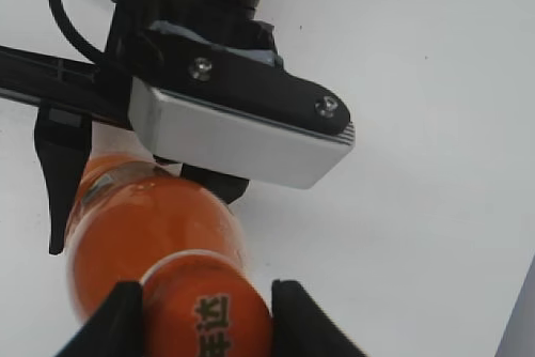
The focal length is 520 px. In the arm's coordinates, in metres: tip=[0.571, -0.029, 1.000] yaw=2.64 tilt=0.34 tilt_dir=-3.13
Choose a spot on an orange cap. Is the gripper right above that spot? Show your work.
Orange cap: at (206, 340)
Where the gripper would land: (208, 322)
Error right in the image ≈ -0.004 m
Error up in the image ≈ 0.003 m
Image right, in the arm's axes = (cos(yaw), sin(yaw)) = (cos(2.64), sin(2.64)) = (-0.877, 0.481)
Image up, in the arm's axes = (-sin(yaw), cos(yaw)) = (-0.481, -0.877)
Move = error right × image right + error up × image up = -0.004 × (-0.877, 0.481) + 0.003 × (-0.481, -0.877) = (0.002, -0.005) m
Target = tip + move = (0.571, -0.029) + (0.002, -0.005) = (0.573, -0.034) m
Length of the move = √(0.002² + (-0.005)²) = 0.005 m
Lined up (within 0.02 m)? 0.005 < 0.02, so yes
